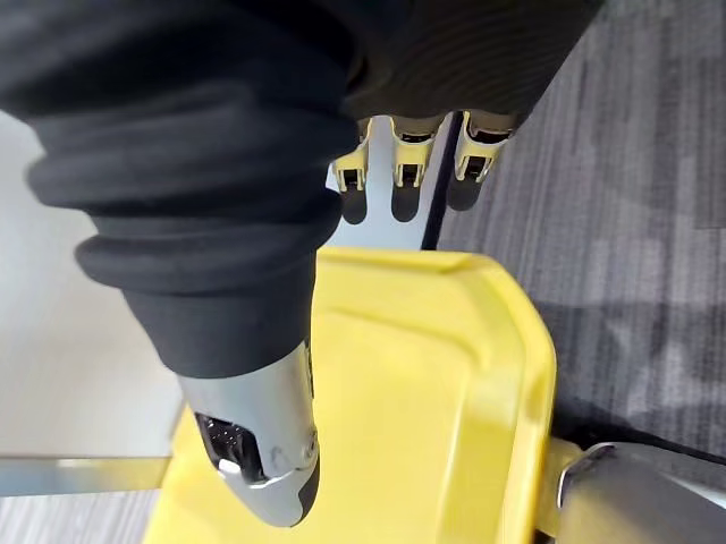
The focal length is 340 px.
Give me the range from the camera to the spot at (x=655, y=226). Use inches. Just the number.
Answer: 20.7
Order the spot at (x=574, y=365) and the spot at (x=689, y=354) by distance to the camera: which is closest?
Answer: spot at (x=689, y=354)
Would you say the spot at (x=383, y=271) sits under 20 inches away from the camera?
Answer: Yes.
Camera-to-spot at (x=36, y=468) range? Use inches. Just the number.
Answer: 11.4
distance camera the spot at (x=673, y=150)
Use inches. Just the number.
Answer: 21.3
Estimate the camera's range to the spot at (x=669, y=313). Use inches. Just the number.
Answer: 19.0
